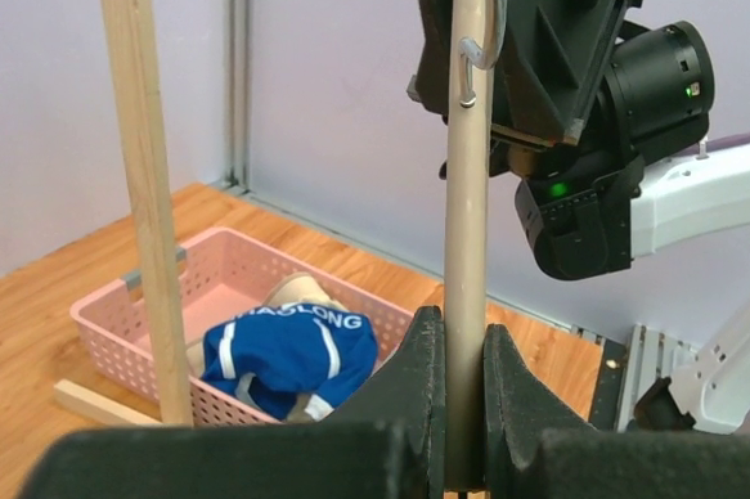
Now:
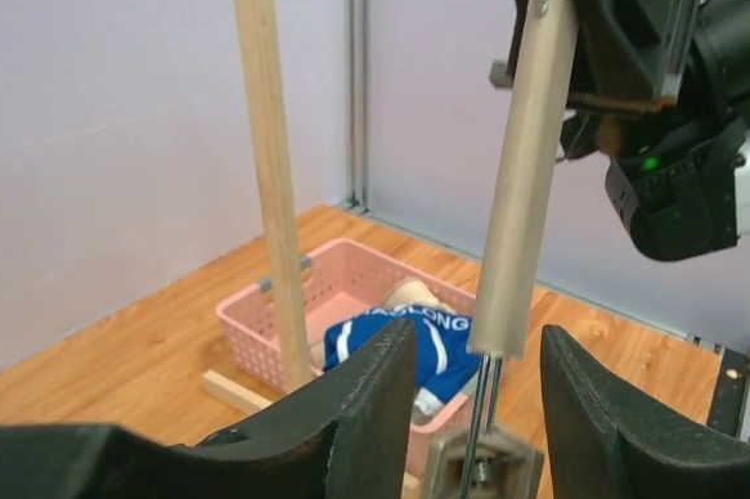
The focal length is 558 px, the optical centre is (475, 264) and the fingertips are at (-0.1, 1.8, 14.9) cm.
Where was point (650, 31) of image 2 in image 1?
[567, 76]
